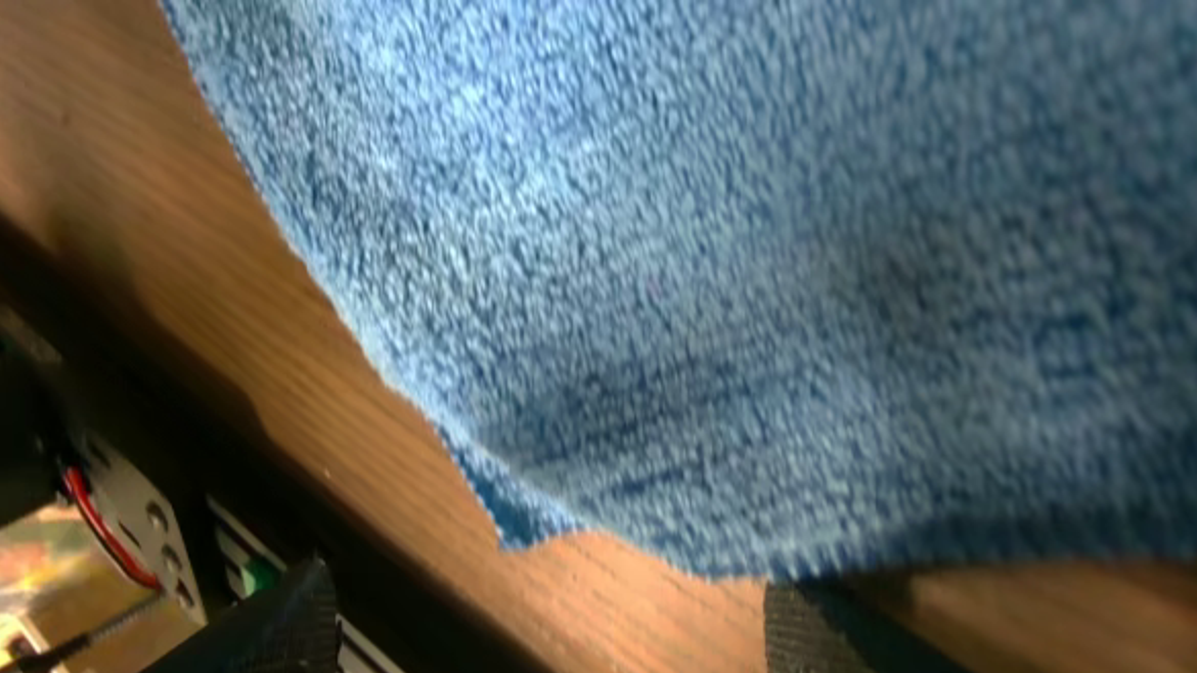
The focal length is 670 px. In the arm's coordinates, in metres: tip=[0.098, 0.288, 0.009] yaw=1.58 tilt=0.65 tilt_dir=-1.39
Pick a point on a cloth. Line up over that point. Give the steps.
Cloth: pixel (756, 252)
Where the gripper would land: (605, 539)
Gap right in the image ≈ 0.014 m
Gap up in the image ≈ 0.051 m
Image right, in the arm's axes = (cos(yaw), sin(yaw)) = (cos(1.58), sin(1.58)) = (-0.009, 1.000)
Image up, in the arm's axes = (-sin(yaw), cos(yaw)) = (-1.000, -0.009)
Move = gap right × image right + gap up × image up = 0.014 × (-0.009, 1.000) + 0.051 × (-1.000, -0.009) = (-0.051, 0.014) m
Target = tip + move = (0.098, 0.288) + (-0.051, 0.014) = (0.047, 0.302) m
Distance to move = √((-0.051)² + 0.014²) = 0.053 m
Lined up to begin with (within 0.02 m)? 0.053 ≥ 0.02, so no
